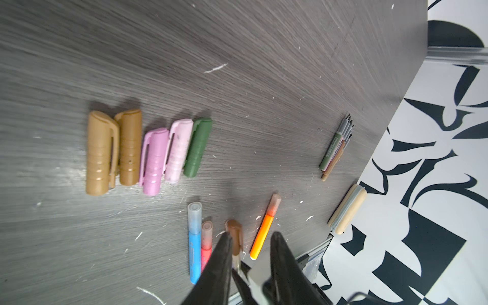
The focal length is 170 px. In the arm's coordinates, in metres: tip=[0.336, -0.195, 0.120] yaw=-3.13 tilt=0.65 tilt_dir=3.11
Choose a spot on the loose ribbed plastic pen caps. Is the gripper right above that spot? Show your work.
Loose ribbed plastic pen caps: pixel (155, 161)
Where the gripper would land: (185, 161)
Gap right in the picture: about -0.024 m
Gap up in the picture: about 0.009 m
Picture right, in the arm's axes = (cos(yaw), sin(yaw)) = (cos(-3.13), sin(-3.13)) = (-1.000, -0.012)
Picture up, in the arm's axes = (-sin(yaw), cos(yaw)) = (0.012, -1.000)
Move = gap right * picture right + gap up * picture up = -0.024 * (-1.000, -0.012) + 0.009 * (0.012, -1.000) = (0.024, -0.009) m
Goal = tip + move = (0.336, -0.195) + (0.024, -0.009) = (0.360, -0.204) m
Length of the move = sqrt(0.024^2 + (-0.009)^2) = 0.026 m
Lined up (within 0.02 m)? 0.026 >= 0.02, so no
